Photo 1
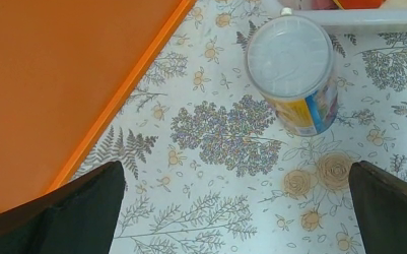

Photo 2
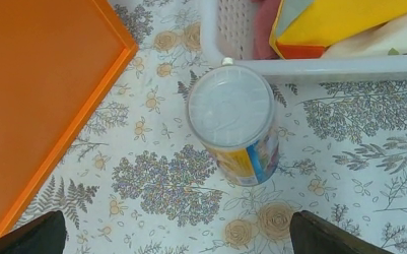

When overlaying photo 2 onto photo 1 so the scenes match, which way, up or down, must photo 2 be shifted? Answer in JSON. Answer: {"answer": "up"}
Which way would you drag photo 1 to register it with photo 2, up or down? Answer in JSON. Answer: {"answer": "down"}
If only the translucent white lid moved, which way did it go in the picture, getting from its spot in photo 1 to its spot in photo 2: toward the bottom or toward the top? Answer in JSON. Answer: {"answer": "toward the bottom"}
